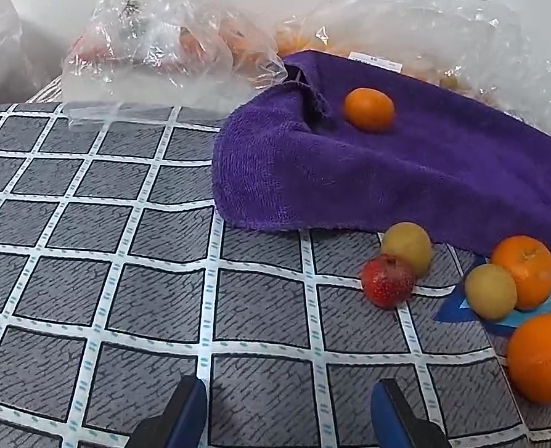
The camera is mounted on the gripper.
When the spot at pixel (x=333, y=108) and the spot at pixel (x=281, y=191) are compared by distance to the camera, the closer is the spot at pixel (x=281, y=191).
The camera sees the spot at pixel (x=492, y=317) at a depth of 6.0 inches.
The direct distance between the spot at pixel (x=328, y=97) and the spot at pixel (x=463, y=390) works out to 10.4 inches.
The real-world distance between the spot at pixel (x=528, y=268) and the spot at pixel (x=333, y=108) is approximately 7.9 inches.
